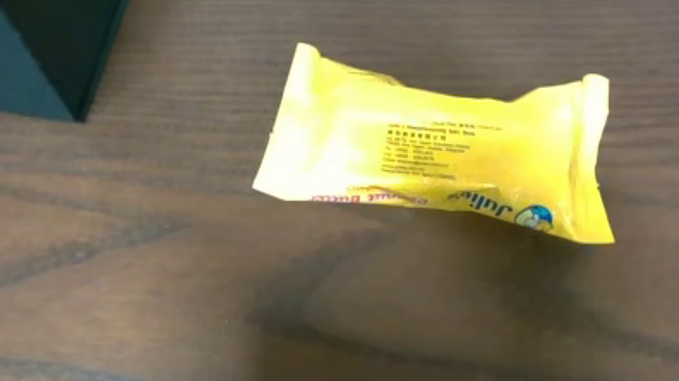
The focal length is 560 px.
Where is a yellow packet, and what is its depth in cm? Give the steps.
Location: (381, 143)
Endpoints: (278, 114), (595, 159)
Size in the image = sqrt((595 - 278)^2 + (159 - 114)^2) = 320 px
Physical size ≈ 11.8 cm
Distance = focal length * physical size / size in the image = 560 * 11.8 / 320 = 20.6 cm
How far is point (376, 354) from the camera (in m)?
0.199
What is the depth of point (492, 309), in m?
0.203
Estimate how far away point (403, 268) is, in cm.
20.9
